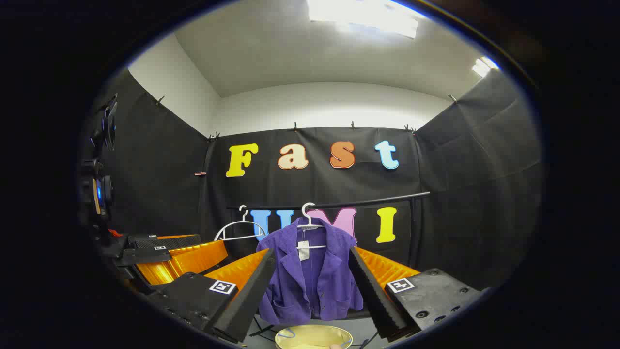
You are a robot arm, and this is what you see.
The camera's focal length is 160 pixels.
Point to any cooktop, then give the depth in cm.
Not in this picture.
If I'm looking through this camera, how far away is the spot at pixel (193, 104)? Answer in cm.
135.5
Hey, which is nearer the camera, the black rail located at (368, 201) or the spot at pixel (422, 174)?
black rail located at (368, 201)
